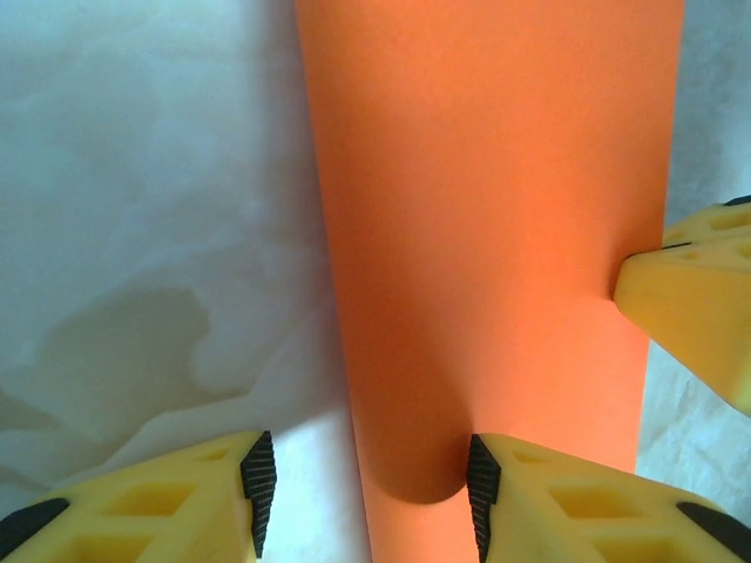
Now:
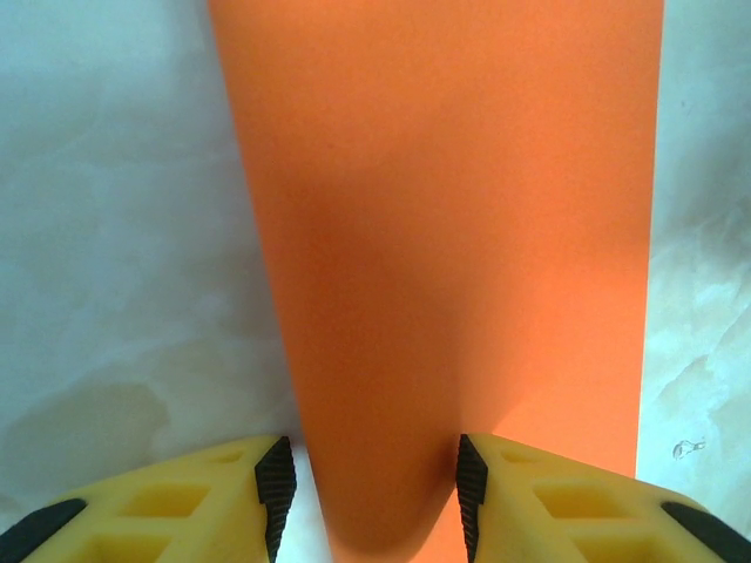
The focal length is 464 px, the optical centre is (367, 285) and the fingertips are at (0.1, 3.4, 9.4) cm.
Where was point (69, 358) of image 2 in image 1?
[117, 257]
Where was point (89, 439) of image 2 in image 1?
[132, 347]
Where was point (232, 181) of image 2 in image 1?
[282, 90]
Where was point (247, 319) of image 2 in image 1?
[288, 226]
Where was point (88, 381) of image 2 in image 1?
[134, 284]
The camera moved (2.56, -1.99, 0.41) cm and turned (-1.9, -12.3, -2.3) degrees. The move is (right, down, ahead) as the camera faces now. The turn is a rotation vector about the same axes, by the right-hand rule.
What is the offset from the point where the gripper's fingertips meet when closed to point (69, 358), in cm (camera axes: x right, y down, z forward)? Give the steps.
Match in image 1: (117, 257)
Lens distortion: small
Without the rotation = (117, 257) rotated by (1.9, 12.3, 2.3) degrees = (235, 237)
Disparity in x = 235 − 69 = 166 px
Pixels from centre = 235 − 367 = -132 px
Depth = (focal length × move right − pixels from centre × move ahead) / disparity = (464 × 2.56 − (-132) × 0.41) / 166 = (1187.84 − (-54.12)) / 166 = 1241.96 / 166 = 7.5 cm
Right of the camera = (x − centre x) × depth / focal length = (69 − 367) × 7.5 / 464 = -4.8 cm
Down from the camera = (y − centre y) × depth / focal length = (358 − 285) × 7.5 / 464 = 1.2 cm
From the fingertips = (right, down, depth) − fingertips = (-4.8, 1.2, 7.5) − (0.1, 3.4, 9.4) = (-4.9, -2.2, -1.9) cm
Would closing now pinch that exact spot? no
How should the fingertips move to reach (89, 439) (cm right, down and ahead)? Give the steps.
Match in image 1: (132, 347)
Lens distortion: small
Without the rotation = (132, 347) rotated by (1.9, 12.3, 2.3) degrees = (245, 320)
Disparity in x = 245 − 89 = 156 px
Pixels from centre = 245 − 367 = -122 px
Depth = (focal length × move right − pixels from centre × move ahead) / disparity = (464 × 2.56 − (-122) × 0.41) / 156 = (1187.84 − (-50.02)) / 156 = 1237.86 / 156 = 7.9 cm
Right of the camera = (x − centre x) × depth / focal length = (89 − 367) × 7.9 / 464 = -4.7 cm
Down from the camera = (y − centre y) × depth / focal length = (439 − 285) × 7.9 / 464 = 2.6 cm
From the fingertips = (right, down, depth) − fingertips = (-4.7, 2.6, 7.9) − (0.1, 3.4, 9.4) = (-4.8, -0.8, -1.5) cm
Would closing now pinch that exact spot? maybe
